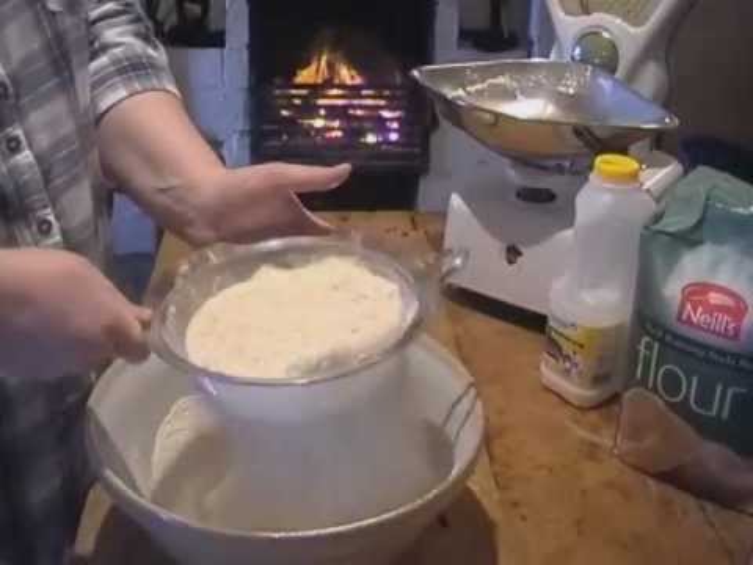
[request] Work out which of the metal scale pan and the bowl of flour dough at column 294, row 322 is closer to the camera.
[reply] bowl of flour dough
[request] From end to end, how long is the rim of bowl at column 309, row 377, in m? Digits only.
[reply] 0.21
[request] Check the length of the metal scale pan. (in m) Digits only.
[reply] 0.27
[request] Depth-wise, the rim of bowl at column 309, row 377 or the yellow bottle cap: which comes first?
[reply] rim of bowl
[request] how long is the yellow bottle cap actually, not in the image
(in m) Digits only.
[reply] 0.04
